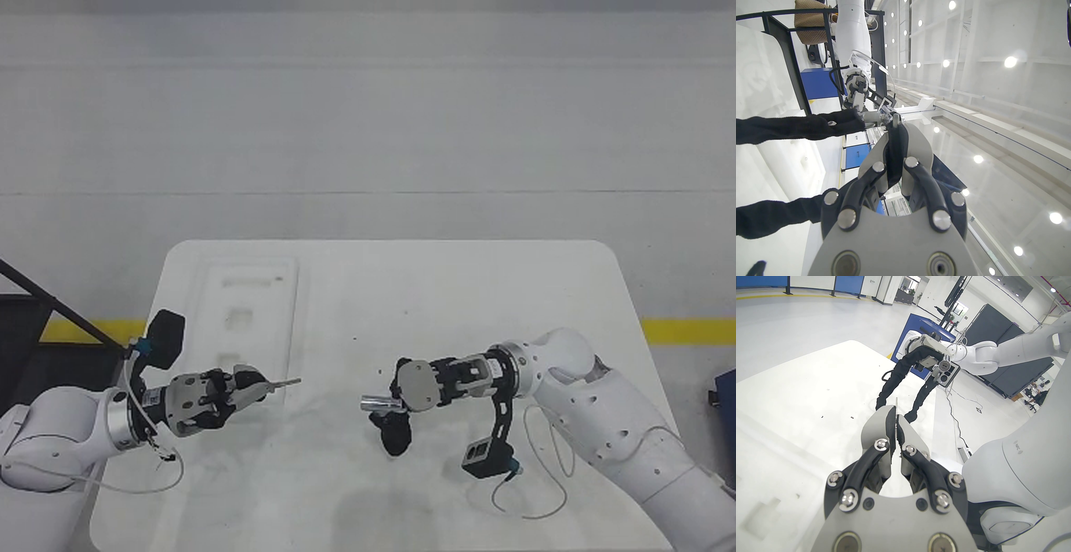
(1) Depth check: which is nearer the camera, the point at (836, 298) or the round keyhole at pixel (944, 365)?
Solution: the round keyhole at pixel (944, 365)
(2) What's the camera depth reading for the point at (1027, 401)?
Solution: 4.79 m
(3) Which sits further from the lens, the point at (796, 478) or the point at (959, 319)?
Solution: the point at (959, 319)
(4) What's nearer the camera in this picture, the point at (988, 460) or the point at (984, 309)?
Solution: the point at (988, 460)
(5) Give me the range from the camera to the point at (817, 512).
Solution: 0.22 m
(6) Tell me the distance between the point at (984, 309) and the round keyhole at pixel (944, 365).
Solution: 4.04 m
